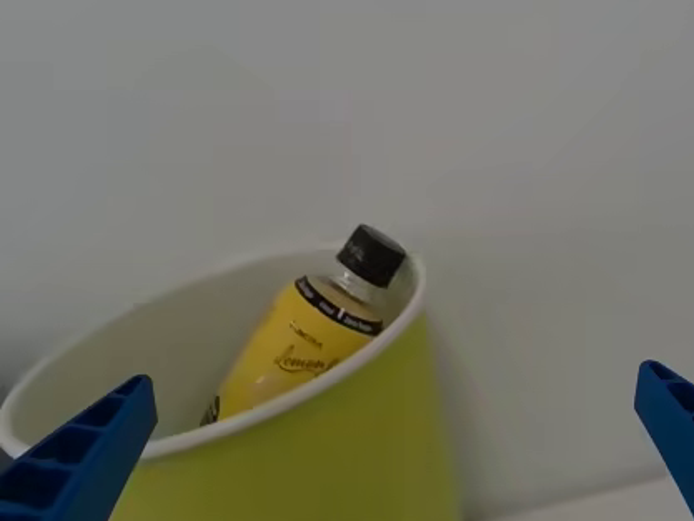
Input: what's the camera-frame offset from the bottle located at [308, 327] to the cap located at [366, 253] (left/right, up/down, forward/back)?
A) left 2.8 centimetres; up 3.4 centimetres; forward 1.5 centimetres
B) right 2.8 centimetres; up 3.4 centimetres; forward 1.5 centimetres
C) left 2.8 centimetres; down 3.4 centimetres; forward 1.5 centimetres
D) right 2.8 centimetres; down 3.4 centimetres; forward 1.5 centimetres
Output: B) right 2.8 centimetres; up 3.4 centimetres; forward 1.5 centimetres
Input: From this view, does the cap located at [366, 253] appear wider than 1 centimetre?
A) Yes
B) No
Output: A) Yes
